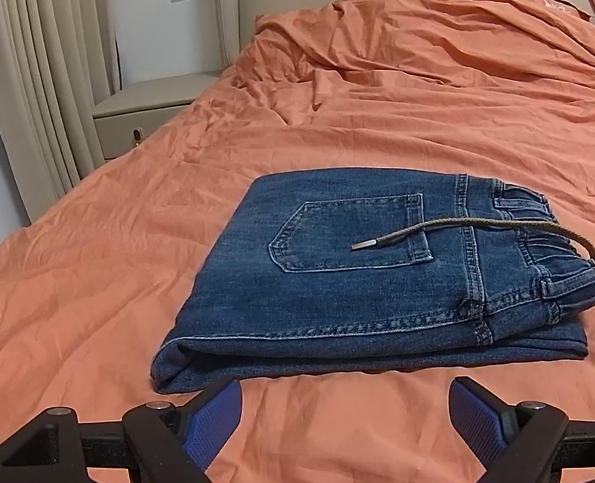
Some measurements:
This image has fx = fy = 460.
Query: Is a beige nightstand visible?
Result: yes
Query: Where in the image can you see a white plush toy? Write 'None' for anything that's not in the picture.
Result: None
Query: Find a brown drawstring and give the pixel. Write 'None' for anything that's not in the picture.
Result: (506, 223)
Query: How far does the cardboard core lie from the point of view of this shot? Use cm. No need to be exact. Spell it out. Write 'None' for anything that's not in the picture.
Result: None
